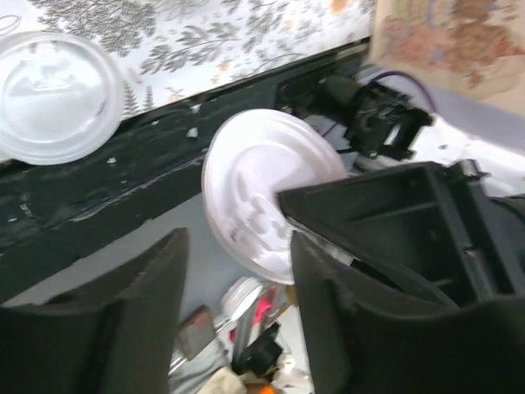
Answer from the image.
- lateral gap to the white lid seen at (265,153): Right by 1.3 cm.
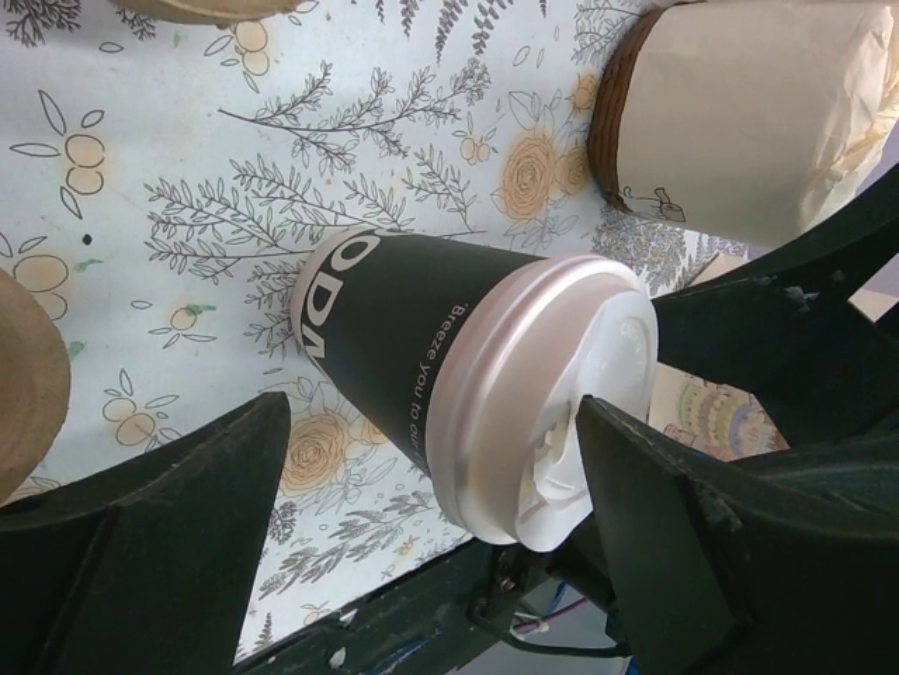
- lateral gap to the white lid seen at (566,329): Right by 3.2 cm.
